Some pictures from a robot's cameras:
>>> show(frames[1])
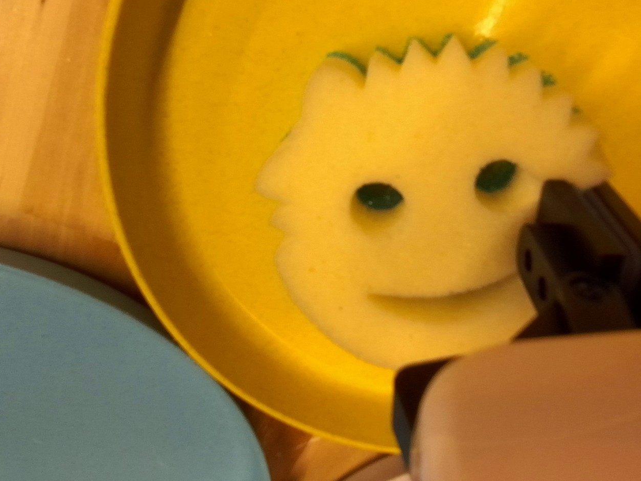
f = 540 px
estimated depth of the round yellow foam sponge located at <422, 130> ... 15 cm
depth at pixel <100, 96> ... 15 cm
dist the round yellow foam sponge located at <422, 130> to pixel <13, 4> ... 13 cm
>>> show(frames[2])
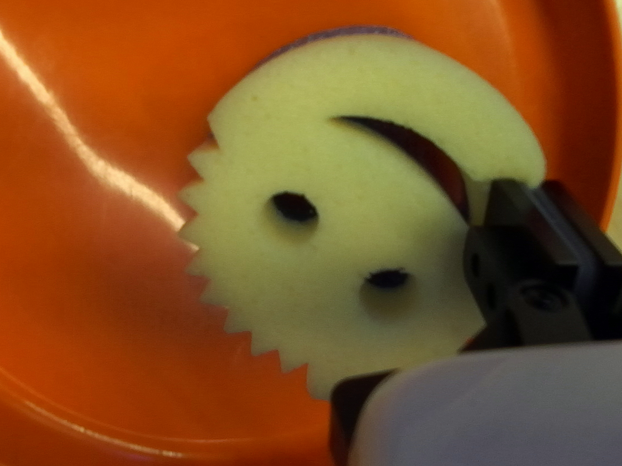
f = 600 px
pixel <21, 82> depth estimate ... 18 cm
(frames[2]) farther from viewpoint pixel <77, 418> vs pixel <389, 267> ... pixel <77, 418>
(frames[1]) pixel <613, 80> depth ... 18 cm
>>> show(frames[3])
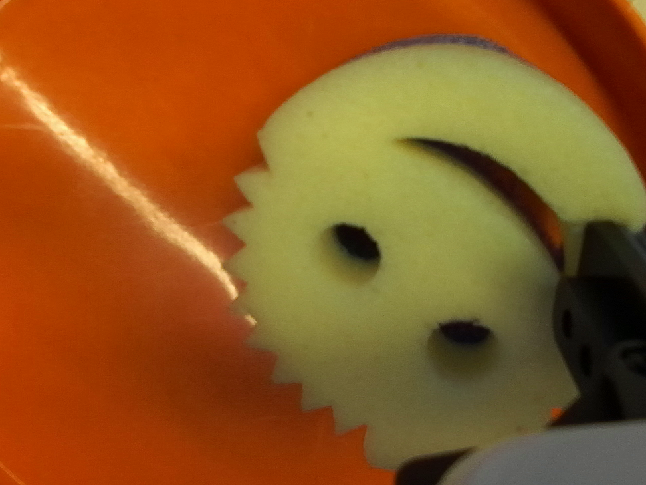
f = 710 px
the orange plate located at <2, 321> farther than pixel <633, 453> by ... 15 cm
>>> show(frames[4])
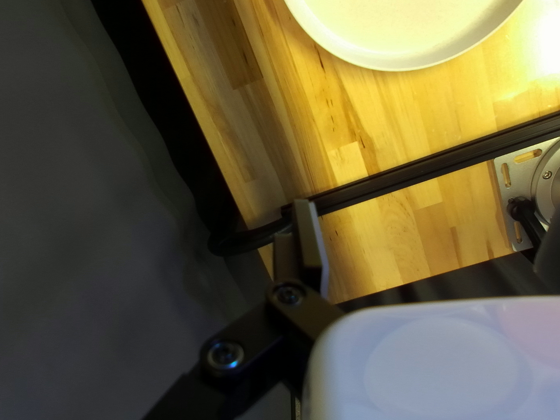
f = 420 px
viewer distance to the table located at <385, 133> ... 45 cm
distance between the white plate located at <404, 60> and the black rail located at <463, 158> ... 13 cm
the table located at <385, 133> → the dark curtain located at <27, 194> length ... 36 cm
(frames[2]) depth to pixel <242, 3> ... 18 cm
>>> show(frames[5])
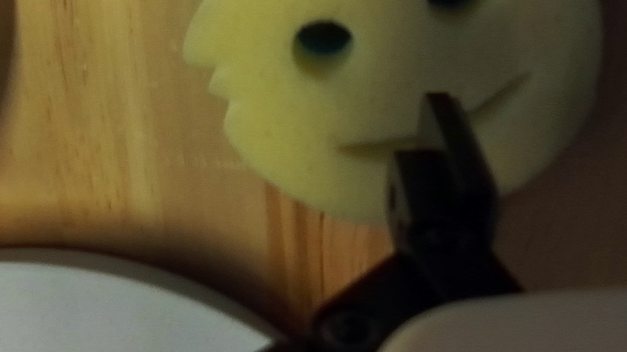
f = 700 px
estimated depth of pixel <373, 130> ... 18 cm
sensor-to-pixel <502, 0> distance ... 17 cm
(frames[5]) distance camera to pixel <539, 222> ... 25 cm
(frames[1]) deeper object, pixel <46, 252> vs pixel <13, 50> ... pixel <46, 252>
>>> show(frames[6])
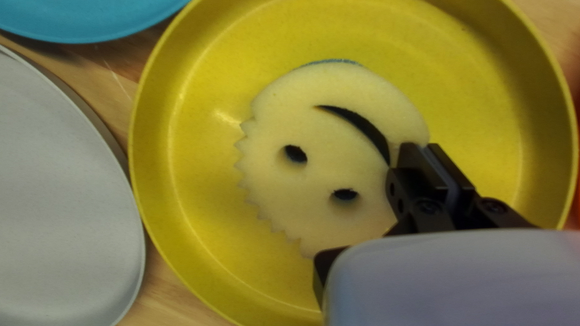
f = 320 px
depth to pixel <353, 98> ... 14 cm
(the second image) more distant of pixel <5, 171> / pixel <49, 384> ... pixel <49, 384>
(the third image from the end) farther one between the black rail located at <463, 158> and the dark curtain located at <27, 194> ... the black rail
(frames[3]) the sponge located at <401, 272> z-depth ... 17 cm
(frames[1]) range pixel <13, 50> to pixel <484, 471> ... 18 cm
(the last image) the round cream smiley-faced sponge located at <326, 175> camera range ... 17 cm
